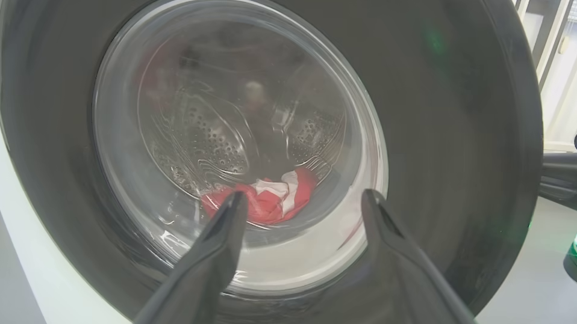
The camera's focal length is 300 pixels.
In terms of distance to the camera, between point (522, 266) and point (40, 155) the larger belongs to point (522, 266).
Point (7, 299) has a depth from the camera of 25.6 in.
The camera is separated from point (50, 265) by 15.5 in.
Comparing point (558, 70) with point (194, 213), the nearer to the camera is point (194, 213).
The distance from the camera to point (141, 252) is 14.3 in.
